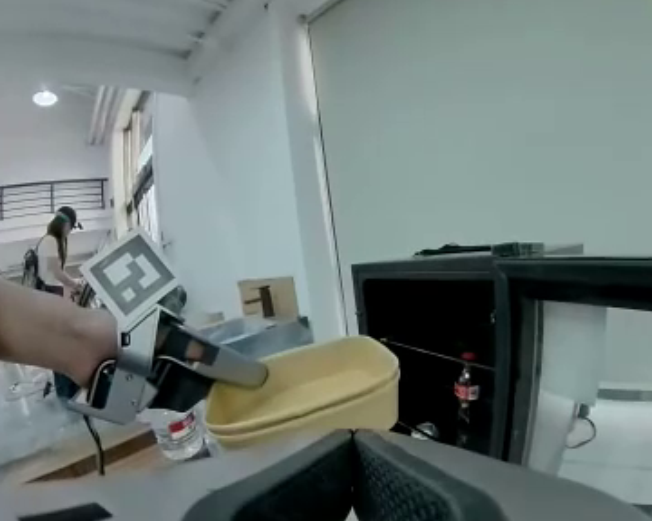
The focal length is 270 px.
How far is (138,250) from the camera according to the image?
21.5 cm

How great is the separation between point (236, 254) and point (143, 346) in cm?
174.1

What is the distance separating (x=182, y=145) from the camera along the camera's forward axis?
249.1 cm

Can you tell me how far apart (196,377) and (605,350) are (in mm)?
412

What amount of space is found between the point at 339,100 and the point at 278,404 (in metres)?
1.616

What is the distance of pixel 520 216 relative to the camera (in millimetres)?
918

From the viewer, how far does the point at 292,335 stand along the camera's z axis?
50.68 inches

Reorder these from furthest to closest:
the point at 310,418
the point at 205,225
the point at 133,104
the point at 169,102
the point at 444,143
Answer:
the point at 133,104 > the point at 169,102 > the point at 205,225 > the point at 444,143 > the point at 310,418

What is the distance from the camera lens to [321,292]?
1464 millimetres

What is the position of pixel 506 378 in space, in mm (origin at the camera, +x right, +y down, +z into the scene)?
(209, 134, 258)

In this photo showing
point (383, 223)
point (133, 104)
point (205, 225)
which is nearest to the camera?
point (383, 223)

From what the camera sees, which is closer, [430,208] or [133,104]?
[430,208]

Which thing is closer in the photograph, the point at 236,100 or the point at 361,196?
the point at 361,196

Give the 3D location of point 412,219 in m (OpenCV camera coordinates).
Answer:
(0.398, -0.196, 1.240)

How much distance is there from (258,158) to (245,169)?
0.486 ft

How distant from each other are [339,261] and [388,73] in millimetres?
1034

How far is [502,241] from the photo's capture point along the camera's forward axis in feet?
3.186

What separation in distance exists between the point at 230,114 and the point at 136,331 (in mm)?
2047

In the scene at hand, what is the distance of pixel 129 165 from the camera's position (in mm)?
5230

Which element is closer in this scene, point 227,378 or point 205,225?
point 227,378

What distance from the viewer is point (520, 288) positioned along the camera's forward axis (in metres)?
0.247

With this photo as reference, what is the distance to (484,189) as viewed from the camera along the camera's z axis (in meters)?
1.008

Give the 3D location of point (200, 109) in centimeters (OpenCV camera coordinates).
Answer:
(-109.7, -132.5, 219.0)
